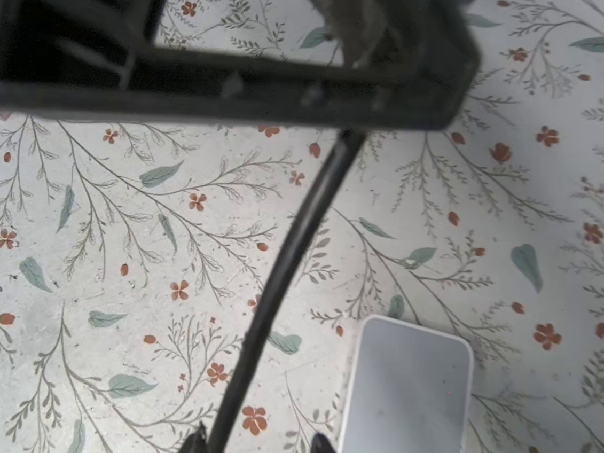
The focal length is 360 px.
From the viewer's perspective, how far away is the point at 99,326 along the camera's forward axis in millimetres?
226

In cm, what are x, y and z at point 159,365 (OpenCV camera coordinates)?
(-9.5, 8.6, 22.3)

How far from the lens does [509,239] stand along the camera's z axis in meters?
0.28

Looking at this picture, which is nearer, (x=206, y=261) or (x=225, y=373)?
(x=225, y=373)

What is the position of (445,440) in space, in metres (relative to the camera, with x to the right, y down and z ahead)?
(0.080, 0.115, 0.212)

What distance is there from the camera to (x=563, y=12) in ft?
1.13

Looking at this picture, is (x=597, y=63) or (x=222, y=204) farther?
(x=597, y=63)

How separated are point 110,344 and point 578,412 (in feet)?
1.00

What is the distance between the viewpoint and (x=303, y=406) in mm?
227

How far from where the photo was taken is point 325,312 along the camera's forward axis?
0.810 ft

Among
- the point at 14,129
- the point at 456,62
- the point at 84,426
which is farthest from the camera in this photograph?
the point at 14,129

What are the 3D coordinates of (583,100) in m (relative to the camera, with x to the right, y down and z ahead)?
(0.217, -0.091, 0.320)

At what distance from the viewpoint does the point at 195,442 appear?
0.266ft

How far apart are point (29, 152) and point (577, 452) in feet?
1.39

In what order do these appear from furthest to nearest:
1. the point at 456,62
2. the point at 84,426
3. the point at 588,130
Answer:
the point at 588,130 → the point at 84,426 → the point at 456,62

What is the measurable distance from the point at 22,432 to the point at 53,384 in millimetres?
32

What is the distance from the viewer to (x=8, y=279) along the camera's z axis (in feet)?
0.75

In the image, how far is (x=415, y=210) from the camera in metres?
0.28

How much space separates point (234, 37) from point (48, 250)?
216 millimetres

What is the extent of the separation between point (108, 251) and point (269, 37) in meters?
0.21

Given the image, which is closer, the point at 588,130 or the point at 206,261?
the point at 206,261

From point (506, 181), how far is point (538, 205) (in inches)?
1.06

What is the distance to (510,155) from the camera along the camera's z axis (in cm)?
29.8
